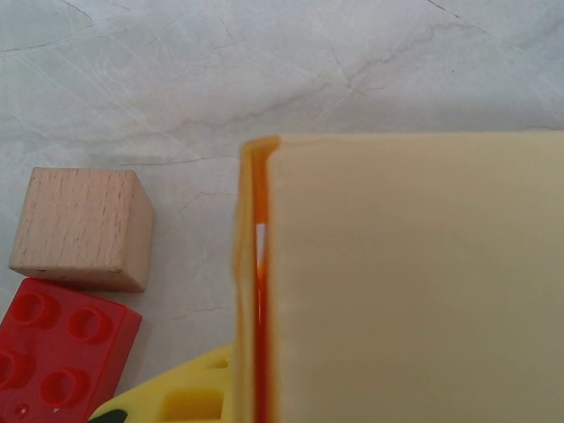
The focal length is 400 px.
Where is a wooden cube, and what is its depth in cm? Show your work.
Position in the image: (81, 228)
Endpoints: (20, 222), (152, 234)
Size in the image = √((152 - 20)² + (234 - 222)²) = 133 px
Physical size ≈ 3.8 cm
Distance = focal length · physical size / size in the image = 400 · 3.8 / 133 = 11.4 cm
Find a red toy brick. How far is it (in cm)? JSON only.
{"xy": [40, 372], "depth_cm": 10.0}
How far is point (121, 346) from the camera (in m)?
0.113
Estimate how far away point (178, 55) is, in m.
0.168
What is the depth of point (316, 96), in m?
0.163
